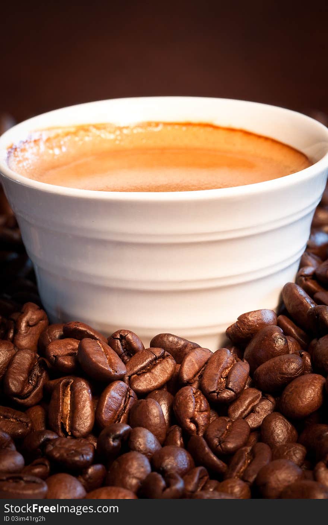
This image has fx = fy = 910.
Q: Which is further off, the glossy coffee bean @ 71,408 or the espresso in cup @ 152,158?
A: the espresso in cup
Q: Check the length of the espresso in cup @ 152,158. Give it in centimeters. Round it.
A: 7 cm
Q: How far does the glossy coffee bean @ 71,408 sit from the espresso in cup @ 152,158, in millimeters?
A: 73 mm
